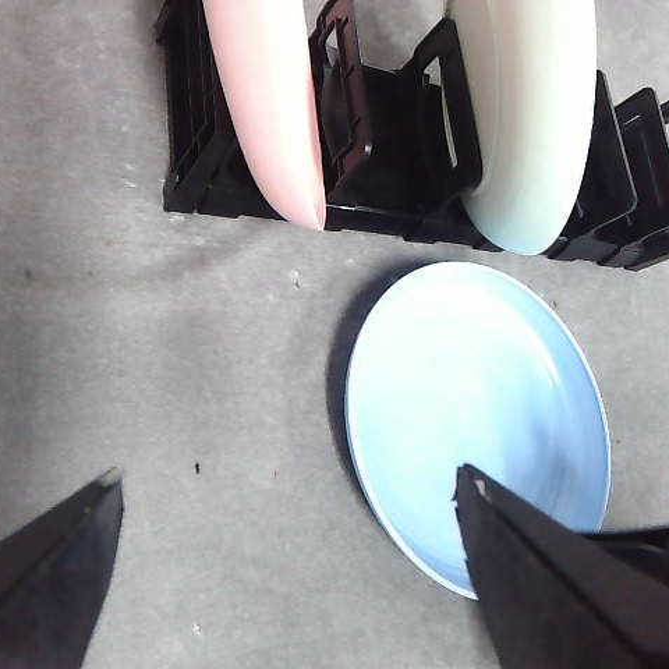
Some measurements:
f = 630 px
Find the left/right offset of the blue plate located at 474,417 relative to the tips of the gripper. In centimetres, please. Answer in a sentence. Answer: The lateral offset of the blue plate located at 474,417 from the gripper fingertips is 11.5 cm to the right.
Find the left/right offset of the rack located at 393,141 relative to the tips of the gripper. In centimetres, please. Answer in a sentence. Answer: The lateral offset of the rack located at 393,141 from the gripper fingertips is 6.6 cm to the right.
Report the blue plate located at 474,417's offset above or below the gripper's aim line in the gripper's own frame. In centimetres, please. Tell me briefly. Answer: It's 11.8 cm down in the gripper's frame.
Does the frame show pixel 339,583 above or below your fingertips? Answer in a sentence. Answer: In the frame, pixel 339,583 is below the fingertips.
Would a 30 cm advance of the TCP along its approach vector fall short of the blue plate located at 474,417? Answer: nope
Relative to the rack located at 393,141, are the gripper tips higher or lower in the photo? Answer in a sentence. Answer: In the photo, the gripper tips appear lower than the rack located at 393,141.
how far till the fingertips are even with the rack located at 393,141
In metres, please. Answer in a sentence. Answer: Looking down the gripper's axis, the fingertips are behind the rack located at 393,141 by 0.327 m.
